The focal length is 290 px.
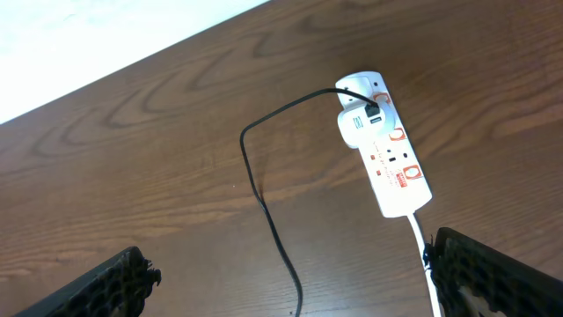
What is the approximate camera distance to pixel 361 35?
0.451 meters

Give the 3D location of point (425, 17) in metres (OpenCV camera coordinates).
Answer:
(0.222, -0.211, 0.428)

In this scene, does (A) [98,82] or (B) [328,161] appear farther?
(A) [98,82]

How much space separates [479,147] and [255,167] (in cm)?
31.4

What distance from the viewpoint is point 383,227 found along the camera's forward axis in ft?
1.264

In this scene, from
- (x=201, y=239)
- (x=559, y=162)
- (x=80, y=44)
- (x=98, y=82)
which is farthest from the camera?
(x=98, y=82)

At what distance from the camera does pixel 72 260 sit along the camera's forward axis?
522mm

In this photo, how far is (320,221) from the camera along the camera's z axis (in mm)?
410

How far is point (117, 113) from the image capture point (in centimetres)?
56.3

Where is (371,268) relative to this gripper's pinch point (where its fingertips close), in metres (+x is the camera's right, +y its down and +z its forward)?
(0.124, 0.113, 0.284)

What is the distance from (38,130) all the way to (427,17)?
2.592ft

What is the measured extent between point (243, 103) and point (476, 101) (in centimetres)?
34.5

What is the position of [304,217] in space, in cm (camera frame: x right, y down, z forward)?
(3.8, 8.8, 41.8)

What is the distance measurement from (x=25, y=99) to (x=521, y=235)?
0.897m

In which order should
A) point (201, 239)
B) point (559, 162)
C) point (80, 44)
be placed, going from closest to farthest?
point (559, 162) → point (201, 239) → point (80, 44)

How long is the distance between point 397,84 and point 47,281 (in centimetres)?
70.6

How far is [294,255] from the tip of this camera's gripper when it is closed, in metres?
0.335

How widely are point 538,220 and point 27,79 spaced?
0.860 metres

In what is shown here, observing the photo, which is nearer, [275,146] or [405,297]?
[405,297]

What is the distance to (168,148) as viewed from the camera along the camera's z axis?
512 millimetres

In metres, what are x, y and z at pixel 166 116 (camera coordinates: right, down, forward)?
(-0.207, -0.074, 0.526)

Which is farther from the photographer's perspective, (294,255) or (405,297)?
(294,255)

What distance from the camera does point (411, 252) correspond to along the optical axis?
37.0 cm

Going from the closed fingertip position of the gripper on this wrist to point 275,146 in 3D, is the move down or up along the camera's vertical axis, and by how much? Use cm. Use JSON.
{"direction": "up", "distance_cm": 5.1}

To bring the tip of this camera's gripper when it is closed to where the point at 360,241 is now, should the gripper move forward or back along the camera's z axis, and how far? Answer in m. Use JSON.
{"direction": "forward", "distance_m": 0.295}

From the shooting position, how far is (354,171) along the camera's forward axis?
1.348 ft

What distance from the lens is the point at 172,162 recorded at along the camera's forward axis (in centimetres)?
50.2
